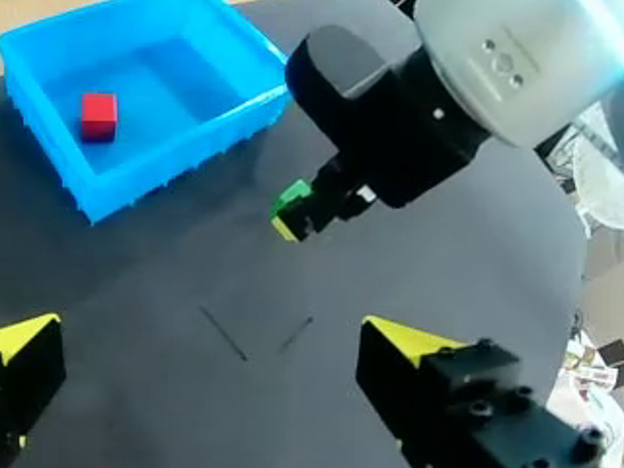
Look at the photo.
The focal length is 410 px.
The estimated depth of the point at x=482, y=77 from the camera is 0.16 meters.
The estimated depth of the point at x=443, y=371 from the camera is 0.07 meters.
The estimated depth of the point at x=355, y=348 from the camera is 0.35 meters.
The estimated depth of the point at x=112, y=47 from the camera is 0.33 meters.
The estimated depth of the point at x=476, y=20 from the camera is 0.15 meters.
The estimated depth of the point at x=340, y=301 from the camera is 0.36 meters.
